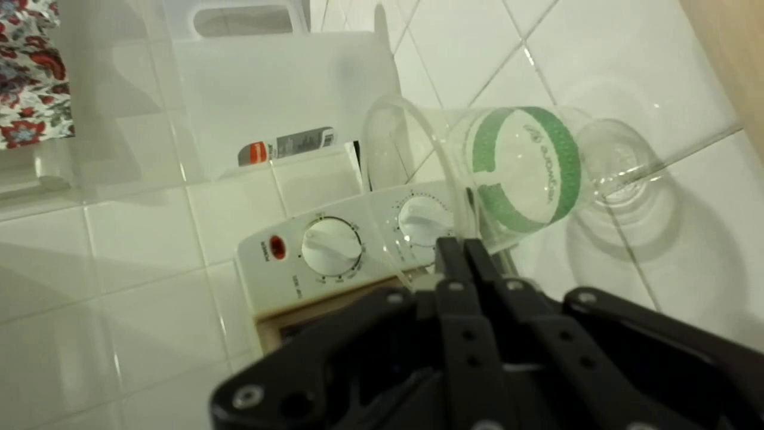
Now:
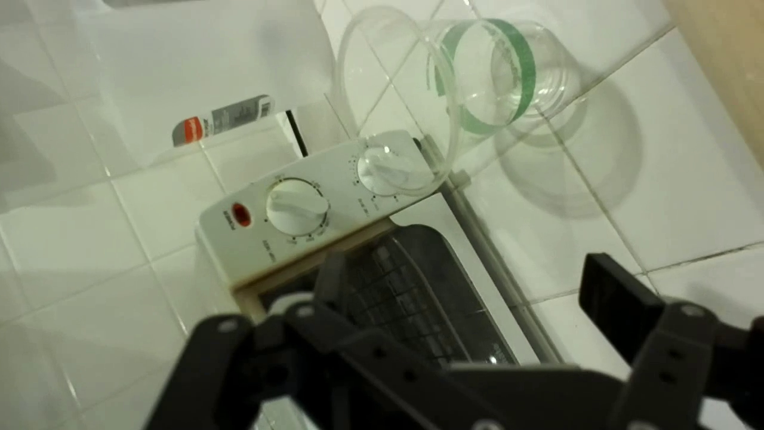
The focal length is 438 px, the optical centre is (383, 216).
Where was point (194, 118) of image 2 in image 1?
[260, 143]
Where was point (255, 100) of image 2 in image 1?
[319, 131]
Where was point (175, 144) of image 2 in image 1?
[240, 164]
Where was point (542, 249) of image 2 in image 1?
hidden
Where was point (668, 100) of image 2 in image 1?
[738, 201]
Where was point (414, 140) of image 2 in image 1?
[467, 190]
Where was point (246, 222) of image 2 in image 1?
[280, 255]
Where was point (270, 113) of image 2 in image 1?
[332, 143]
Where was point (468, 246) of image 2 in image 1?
hidden
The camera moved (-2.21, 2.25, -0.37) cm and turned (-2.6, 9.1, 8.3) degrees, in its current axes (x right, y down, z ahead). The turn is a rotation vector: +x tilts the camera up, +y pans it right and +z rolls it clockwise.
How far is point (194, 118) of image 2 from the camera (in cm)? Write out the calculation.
Same point in image 1: (260, 143)
Lens distortion: small
Without the rotation = (260, 143) rotated by (2.6, -9.1, -8.3) degrees = (168, 142)
Disparity in x = 168 - 194 = -26 px
Pixels from centre = 168 - 383 = -215 px
Depth = (focal length * move right - pixels from centre * move ahead) / disparity = (438 * (-2.21) - (-215) * (-0.37)) / (-26) = (-967.98 - 79.55) / (-26) = -1047.53 / (-26) = 40.3 cm
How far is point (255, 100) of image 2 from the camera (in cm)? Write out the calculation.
Same point in image 1: (319, 131)
Lens distortion: small
Without the rotation = (319, 131) rotated by (2.6, -9.1, -8.3) degrees = (231, 122)
Disparity in x = 231 - 255 = -24 px
Pixels from centre = 231 - 383 = -152 px
Depth = (focal length * move right - pixels from centre * move ahead) / disparity = (438 * (-2.21) - (-152) * (-0.37)) / (-24) = (-967.98 - 56.24) / (-24) = -1024.22 / (-24) = 42.7 cm
